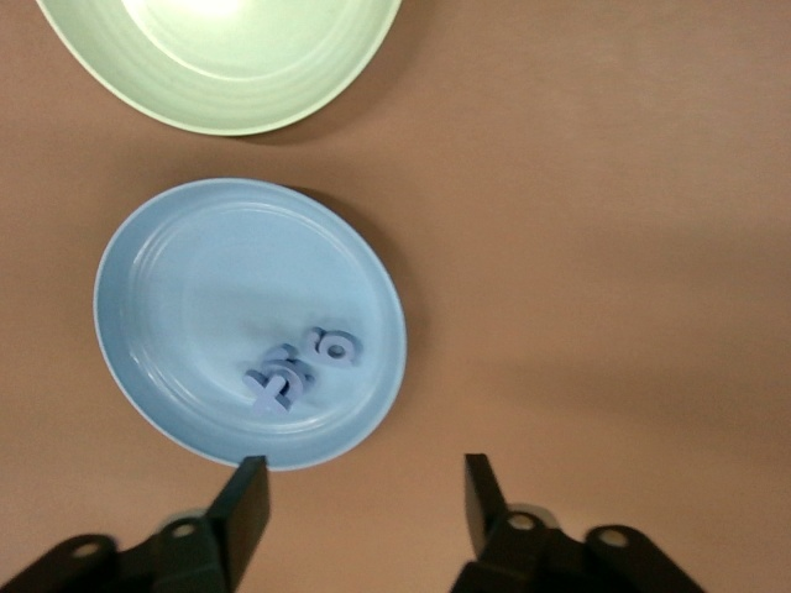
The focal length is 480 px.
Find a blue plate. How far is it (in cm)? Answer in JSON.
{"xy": [220, 271], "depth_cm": 30.4}
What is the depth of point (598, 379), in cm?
31.4
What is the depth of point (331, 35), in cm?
25.0
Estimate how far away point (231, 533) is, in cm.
11.9
